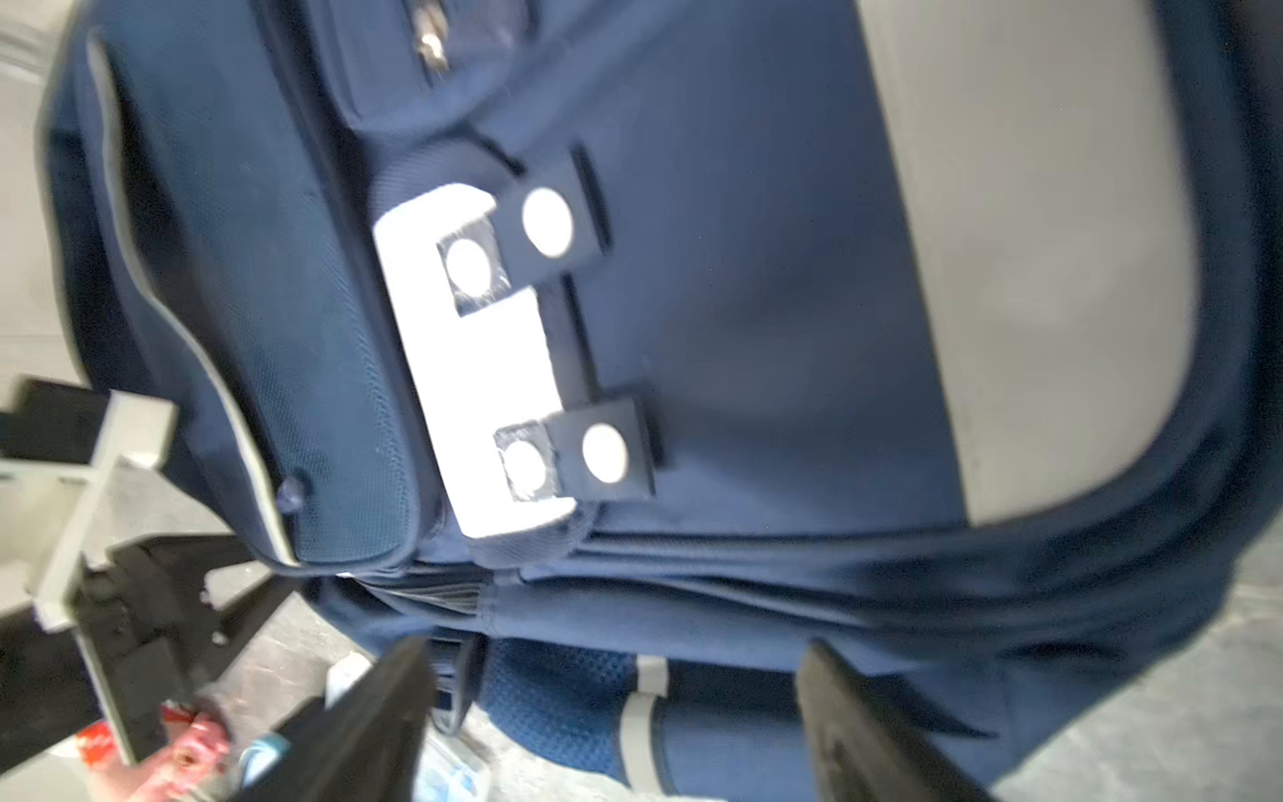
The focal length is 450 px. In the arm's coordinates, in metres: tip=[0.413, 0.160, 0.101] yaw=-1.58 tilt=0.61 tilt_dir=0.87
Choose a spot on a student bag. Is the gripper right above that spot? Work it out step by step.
Student bag: pixel (763, 346)
Going straight down, the gripper lands at: (683, 568)
Gap right in the picture ≈ 0.022 m
Gap up in the picture ≈ 0.061 m
Picture right, in the arm's axes = (cos(yaw), sin(yaw)) = (cos(-1.58), sin(-1.58)) = (-0.009, -1.000)
Picture up, in the arm's axes = (-sin(yaw), cos(yaw)) = (1.000, -0.009)
Move = gap right × picture right + gap up × picture up = 0.022 × (-0.009, -1.000) + 0.061 × (1.000, -0.009) = (0.061, -0.023) m
Goal = tip + move = (0.413, 0.160) + (0.061, -0.023) = (0.474, 0.137) m
Distance to move = √(0.061² + (-0.023)²) = 0.065 m
Lined up (within 0.02 m)? 0.065 ≥ 0.02, so no
